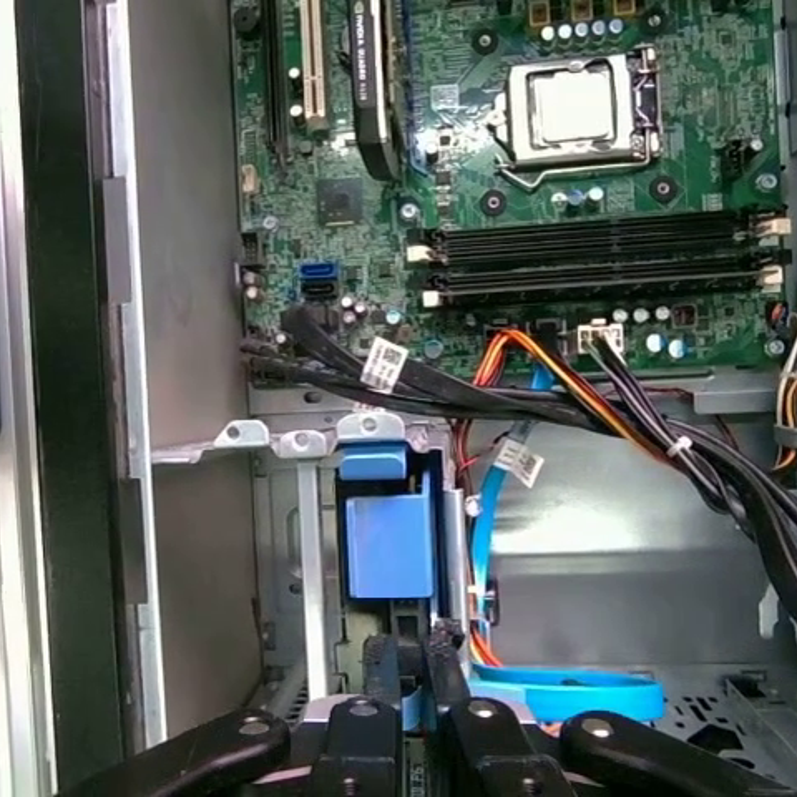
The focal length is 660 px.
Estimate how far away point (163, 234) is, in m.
0.237
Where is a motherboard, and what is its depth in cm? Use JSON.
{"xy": [557, 170], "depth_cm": 29.6}
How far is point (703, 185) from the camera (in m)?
0.290
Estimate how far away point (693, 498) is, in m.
0.310
